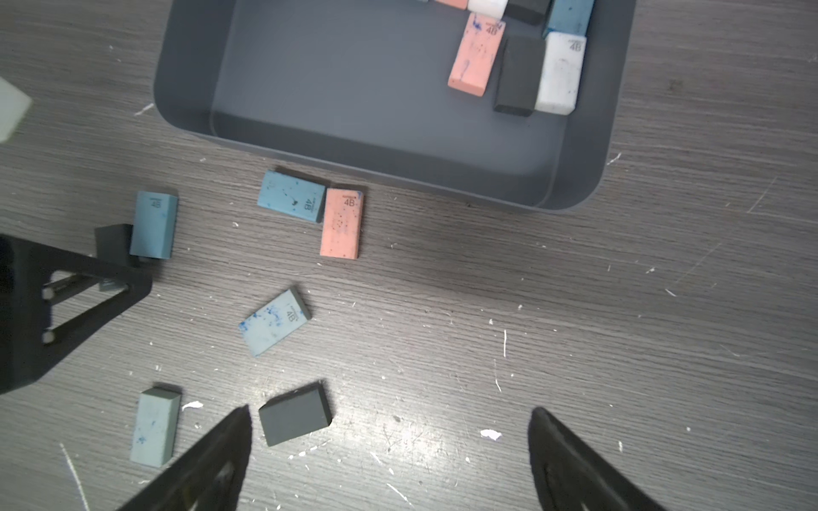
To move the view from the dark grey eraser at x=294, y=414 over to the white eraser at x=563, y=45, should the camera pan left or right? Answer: right
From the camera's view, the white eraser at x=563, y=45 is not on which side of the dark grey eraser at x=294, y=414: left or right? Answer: left
